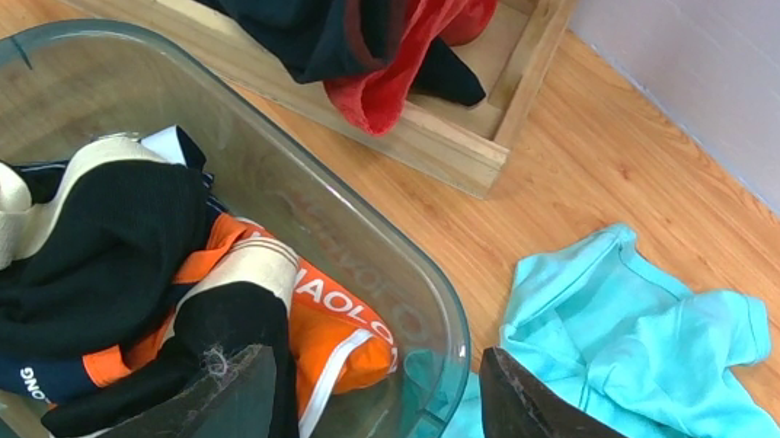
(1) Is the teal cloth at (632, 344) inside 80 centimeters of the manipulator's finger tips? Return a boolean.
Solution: True
